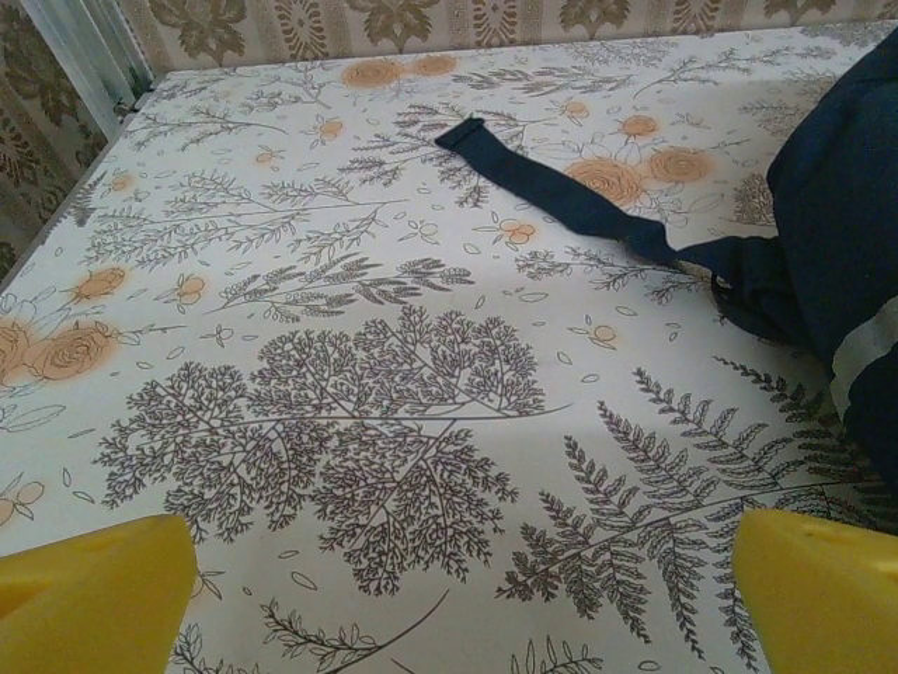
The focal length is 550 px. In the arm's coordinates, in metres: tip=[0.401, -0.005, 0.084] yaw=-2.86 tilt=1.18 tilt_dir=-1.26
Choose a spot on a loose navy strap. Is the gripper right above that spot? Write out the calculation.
Loose navy strap: pixel (561, 190)
Where the gripper would land: (481, 636)
Error right in the picture: about 0.044 m
Error up in the picture: about 0.184 m
Picture right, in the arm's axes = (cos(yaw), sin(yaw)) = (cos(-2.86), sin(-2.86)) = (-0.961, -0.278)
Picture up, in the arm's axes = (-sin(yaw), cos(yaw)) = (0.278, -0.961)
Move = error right * picture right + error up * picture up = 0.044 * (-0.961, -0.278) + 0.184 * (0.278, -0.961) = (0.009, -0.189) m
New position = tip + move = (0.401, -0.005) + (0.009, -0.189) = (0.410, -0.194) m
Length of the move = sqrt(0.009^2 + (-0.189)^2) = 0.189 m
Lined up (within 0.02 m)? 0.189 >= 0.02, so no
